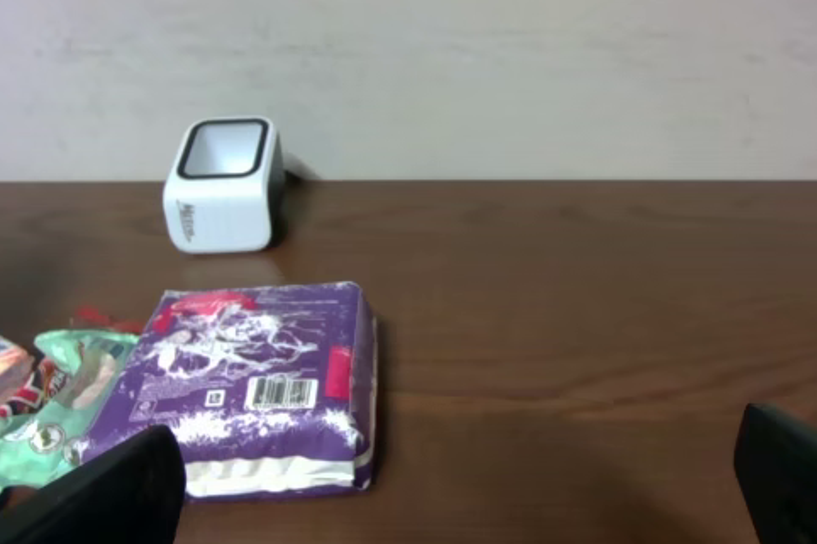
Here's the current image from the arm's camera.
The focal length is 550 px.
1. Relative to the green packet, which way is the purple liner pack in the photo: right or left?
right
2. Compared with the green packet, is the barcode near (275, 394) further right or left in the photo?
right
